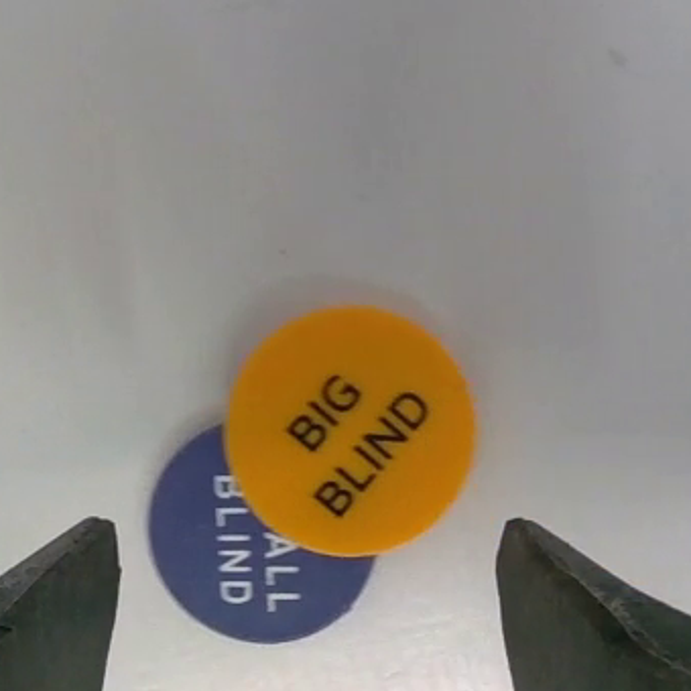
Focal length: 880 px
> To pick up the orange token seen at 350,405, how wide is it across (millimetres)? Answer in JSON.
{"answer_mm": 48}
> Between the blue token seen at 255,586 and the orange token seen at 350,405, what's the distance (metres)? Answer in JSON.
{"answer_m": 0.043}
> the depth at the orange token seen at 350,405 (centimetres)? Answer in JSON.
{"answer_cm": 16.8}
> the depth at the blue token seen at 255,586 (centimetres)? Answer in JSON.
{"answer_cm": 18.0}
